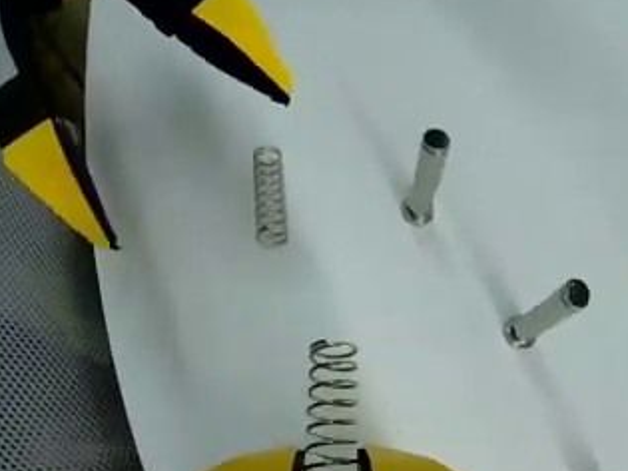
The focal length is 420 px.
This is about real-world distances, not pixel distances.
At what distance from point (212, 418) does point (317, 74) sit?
21.2cm

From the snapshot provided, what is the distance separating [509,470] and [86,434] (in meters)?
0.203

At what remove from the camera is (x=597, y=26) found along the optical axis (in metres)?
0.291

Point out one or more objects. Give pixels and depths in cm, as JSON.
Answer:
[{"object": "tabletop", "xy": [621, 32], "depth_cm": 29.0}]

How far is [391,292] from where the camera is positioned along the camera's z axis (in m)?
0.194

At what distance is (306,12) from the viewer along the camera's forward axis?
29.7 cm

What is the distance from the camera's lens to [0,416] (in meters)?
0.142

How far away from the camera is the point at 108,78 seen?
28.5 centimetres

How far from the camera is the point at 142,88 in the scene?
27.3 cm

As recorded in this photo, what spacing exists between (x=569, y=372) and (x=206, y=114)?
25.2cm

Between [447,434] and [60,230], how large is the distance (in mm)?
238

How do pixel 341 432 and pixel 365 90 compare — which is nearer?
pixel 341 432

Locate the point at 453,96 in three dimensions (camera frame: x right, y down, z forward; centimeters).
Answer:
(8.8, -8.9, 24.8)

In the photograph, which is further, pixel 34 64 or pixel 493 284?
pixel 493 284

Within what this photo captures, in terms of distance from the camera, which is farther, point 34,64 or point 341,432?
point 341,432

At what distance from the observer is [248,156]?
235 millimetres

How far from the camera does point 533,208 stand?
20.9cm

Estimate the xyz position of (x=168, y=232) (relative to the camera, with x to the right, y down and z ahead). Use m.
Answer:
(-0.078, -0.002, 0.217)
